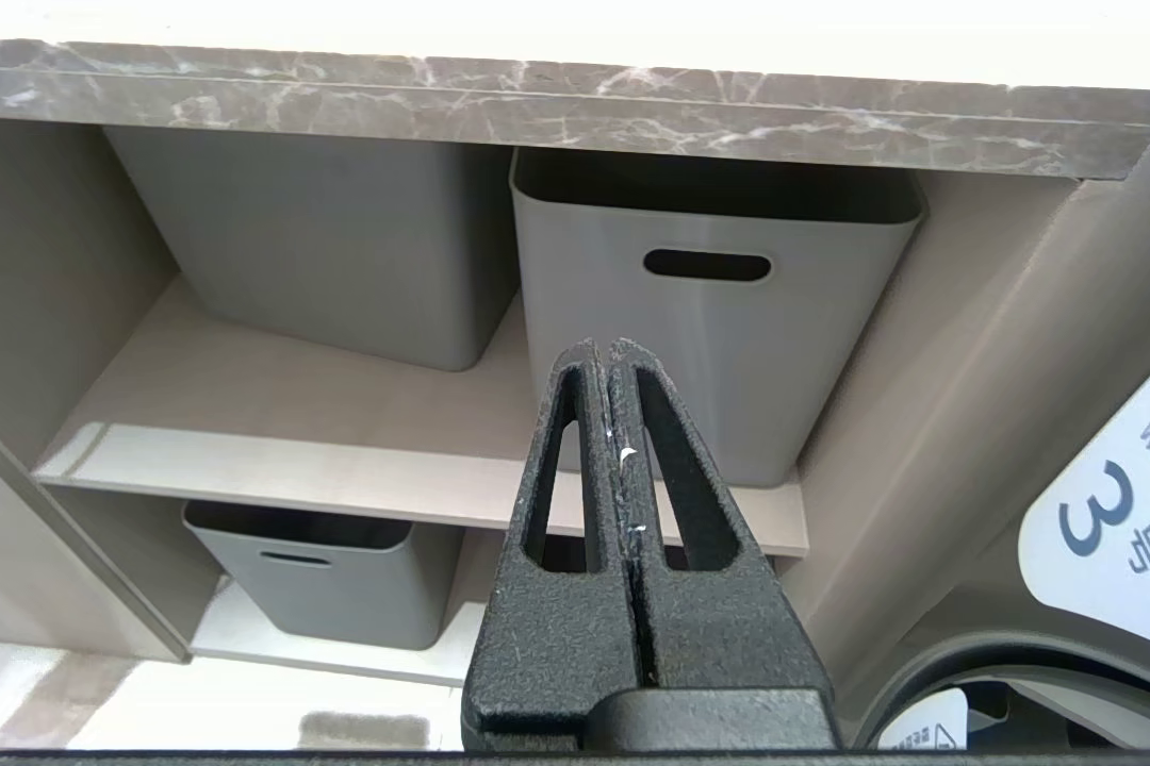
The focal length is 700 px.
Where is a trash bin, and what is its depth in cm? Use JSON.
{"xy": [718, 259], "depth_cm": 45.5}
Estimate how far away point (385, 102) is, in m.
0.29
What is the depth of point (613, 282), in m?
0.46
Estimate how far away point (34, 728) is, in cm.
91.6
